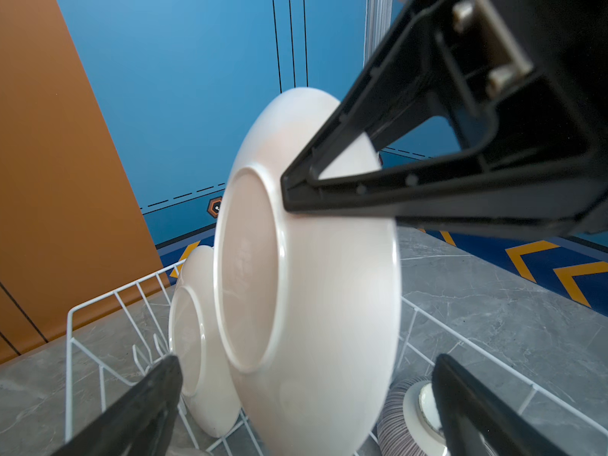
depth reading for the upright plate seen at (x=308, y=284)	9.3 cm
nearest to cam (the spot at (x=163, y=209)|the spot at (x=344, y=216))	the spot at (x=344, y=216)
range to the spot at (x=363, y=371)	8.0 cm
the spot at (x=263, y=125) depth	14.0 cm
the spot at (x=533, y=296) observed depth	44.3 cm
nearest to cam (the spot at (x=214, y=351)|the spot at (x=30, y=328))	the spot at (x=214, y=351)
